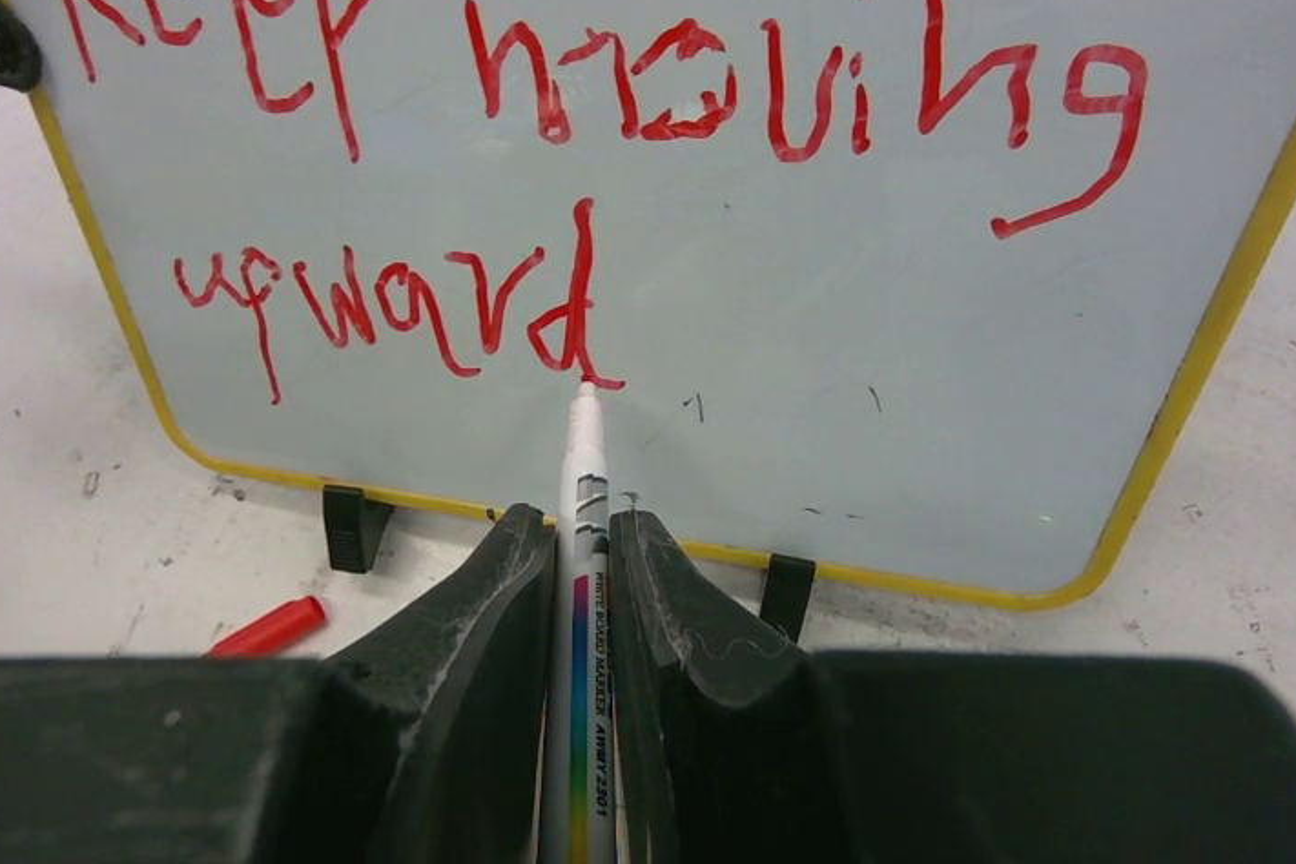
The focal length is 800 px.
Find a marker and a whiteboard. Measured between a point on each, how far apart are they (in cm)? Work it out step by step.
Marker: pixel (582, 467), depth ~ 15.9 cm
Whiteboard: pixel (850, 409), depth ~ 20.0 cm
Difference across the image ~ 6.8 cm
Depth difference = 20.0 - 15.9 = 4.1 cm
Total distance = sqrt(difference across the image**2 + depth difference**2) = sqrt(6.8**2 + 4.1**2) = 7.9 cm
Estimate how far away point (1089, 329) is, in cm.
17.2
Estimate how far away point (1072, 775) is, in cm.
3.0
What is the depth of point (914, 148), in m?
0.161
